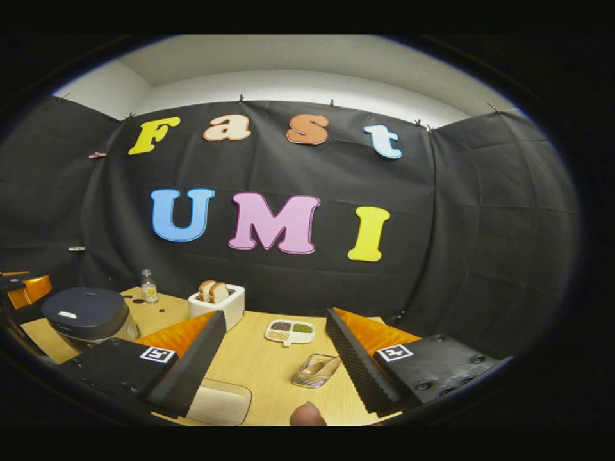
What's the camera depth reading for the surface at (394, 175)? 81.7cm
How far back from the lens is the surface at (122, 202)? 60.8cm
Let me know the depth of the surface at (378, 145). 80.3cm
